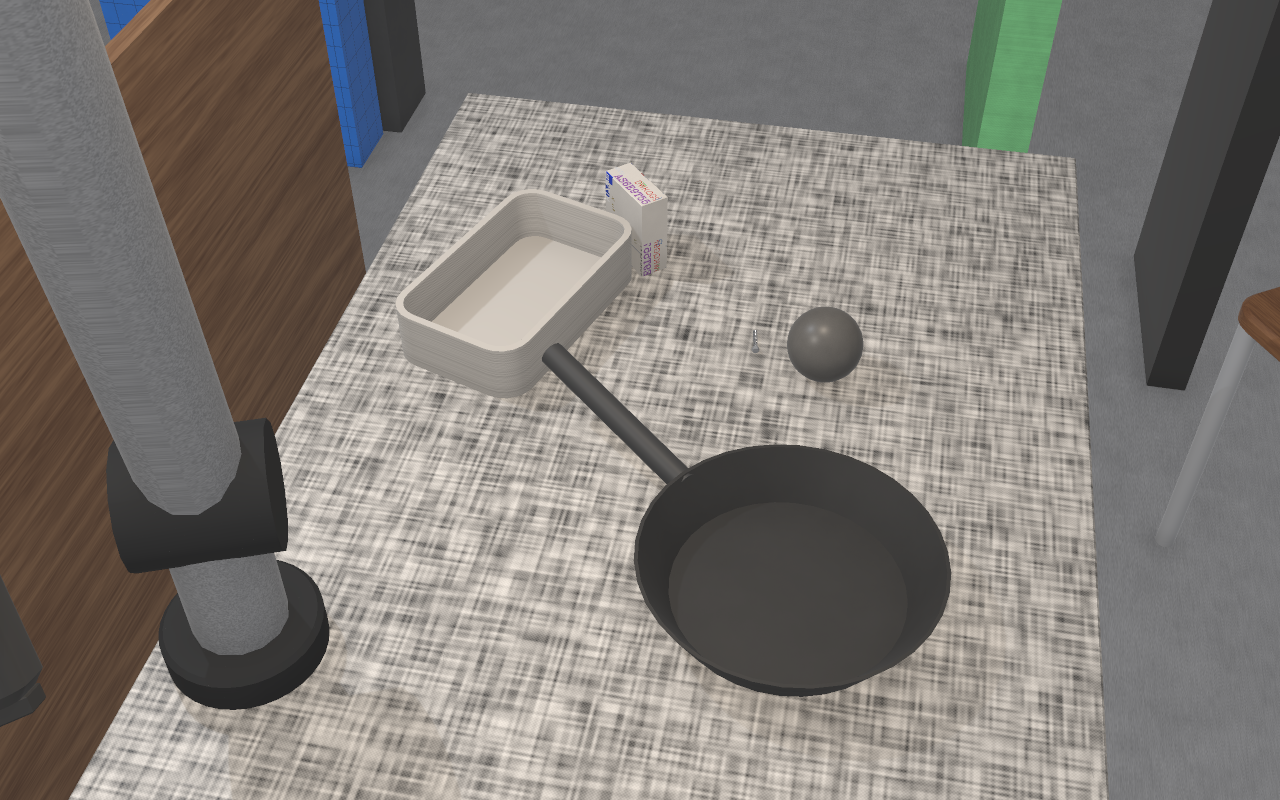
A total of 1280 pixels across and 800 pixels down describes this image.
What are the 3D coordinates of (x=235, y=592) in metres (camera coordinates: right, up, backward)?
(-0.279, -0.133, -0.941)

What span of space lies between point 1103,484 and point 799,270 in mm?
1034

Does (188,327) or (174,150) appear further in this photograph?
(174,150)

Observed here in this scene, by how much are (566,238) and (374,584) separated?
460 millimetres

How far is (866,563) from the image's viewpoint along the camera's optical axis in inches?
42.74

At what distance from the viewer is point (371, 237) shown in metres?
2.662

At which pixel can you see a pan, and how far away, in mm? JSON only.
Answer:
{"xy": [779, 557], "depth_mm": 1090}

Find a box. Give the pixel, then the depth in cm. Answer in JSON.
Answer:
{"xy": [640, 215], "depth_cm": 131.0}

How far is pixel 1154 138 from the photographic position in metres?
2.918

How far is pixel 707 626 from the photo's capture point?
1.040 meters

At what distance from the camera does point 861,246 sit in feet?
4.581

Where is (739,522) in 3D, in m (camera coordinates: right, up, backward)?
(0.081, -0.100, -1.117)

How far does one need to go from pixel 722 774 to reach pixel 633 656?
11.8 cm

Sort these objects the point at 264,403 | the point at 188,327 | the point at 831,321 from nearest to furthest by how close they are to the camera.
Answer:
1. the point at 188,327
2. the point at 831,321
3. the point at 264,403

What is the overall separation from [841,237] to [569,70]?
1.854m

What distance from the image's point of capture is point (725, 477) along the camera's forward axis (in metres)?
1.120

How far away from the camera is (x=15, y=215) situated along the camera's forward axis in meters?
0.669

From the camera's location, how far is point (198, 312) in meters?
1.400

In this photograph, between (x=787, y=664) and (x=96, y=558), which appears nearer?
(x=787, y=664)
